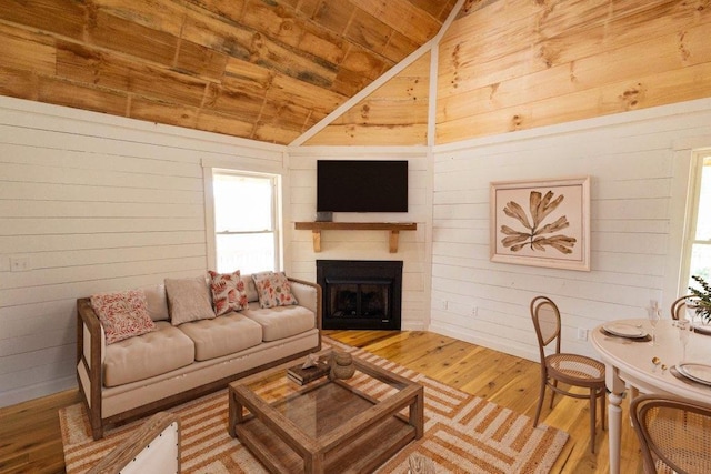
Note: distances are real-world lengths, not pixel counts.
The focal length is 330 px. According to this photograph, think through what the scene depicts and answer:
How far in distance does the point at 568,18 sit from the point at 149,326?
185 inches

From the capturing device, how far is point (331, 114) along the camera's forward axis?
4.34 meters

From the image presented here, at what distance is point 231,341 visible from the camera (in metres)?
2.90

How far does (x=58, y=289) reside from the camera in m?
2.88

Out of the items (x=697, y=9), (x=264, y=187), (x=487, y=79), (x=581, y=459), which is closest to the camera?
(x=581, y=459)

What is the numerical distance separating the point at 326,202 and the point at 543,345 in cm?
289

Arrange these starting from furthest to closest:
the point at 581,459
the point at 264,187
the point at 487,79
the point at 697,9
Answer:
the point at 264,187
the point at 487,79
the point at 697,9
the point at 581,459

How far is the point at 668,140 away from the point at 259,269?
436cm

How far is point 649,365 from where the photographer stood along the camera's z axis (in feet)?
5.34

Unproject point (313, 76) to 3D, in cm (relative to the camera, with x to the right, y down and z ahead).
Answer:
(-46, -178, 369)

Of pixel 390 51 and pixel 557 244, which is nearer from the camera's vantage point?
pixel 557 244

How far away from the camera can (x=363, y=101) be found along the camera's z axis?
4.28 meters

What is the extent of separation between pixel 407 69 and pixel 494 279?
2777 mm

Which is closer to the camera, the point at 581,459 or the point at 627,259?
the point at 581,459

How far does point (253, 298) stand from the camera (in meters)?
3.74

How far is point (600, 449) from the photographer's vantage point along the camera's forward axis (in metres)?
2.17

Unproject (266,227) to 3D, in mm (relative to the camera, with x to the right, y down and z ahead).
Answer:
(-1197, -134, 4465)

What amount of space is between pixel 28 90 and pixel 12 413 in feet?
8.26

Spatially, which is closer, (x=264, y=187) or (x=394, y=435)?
(x=394, y=435)

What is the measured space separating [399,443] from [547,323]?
1.38 metres

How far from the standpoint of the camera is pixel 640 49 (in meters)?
2.79

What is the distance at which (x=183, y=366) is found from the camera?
8.70 ft

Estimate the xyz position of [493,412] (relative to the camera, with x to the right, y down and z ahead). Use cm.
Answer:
(107, 135, 257)
